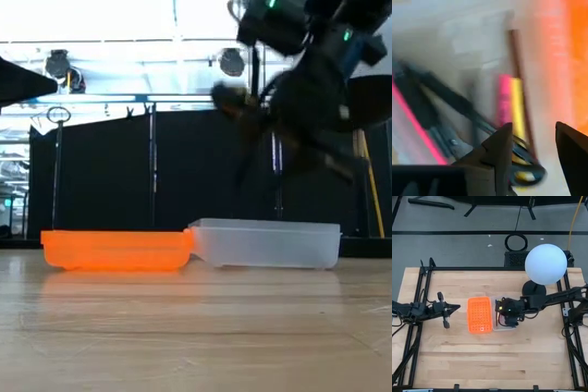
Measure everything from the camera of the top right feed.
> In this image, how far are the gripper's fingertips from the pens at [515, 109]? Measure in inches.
roughly 2.4in
